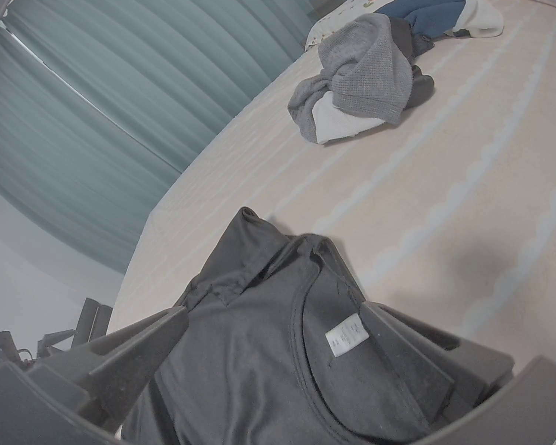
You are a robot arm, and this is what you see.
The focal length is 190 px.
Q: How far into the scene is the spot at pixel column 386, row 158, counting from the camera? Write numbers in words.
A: nineteen centimetres
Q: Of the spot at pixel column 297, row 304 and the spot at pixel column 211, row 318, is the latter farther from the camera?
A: yes
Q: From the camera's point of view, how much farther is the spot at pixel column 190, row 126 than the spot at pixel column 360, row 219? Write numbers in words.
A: one hundred four centimetres
